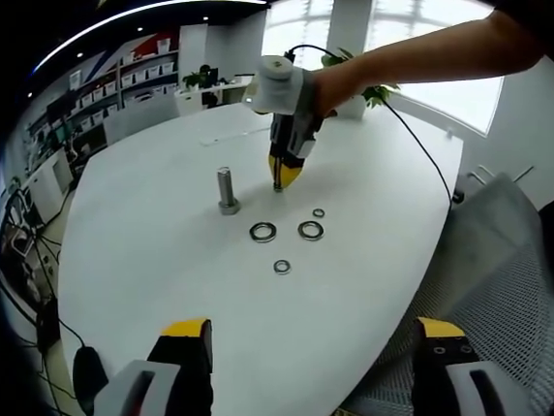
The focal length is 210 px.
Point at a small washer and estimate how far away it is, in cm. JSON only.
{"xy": [258, 226], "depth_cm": 26.7}
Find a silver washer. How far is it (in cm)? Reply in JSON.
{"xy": [281, 267], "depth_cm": 22.6}
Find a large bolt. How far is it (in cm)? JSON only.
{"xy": [230, 205], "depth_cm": 27.5}
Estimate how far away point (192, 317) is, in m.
0.17
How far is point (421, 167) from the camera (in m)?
0.52
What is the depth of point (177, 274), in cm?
19.8
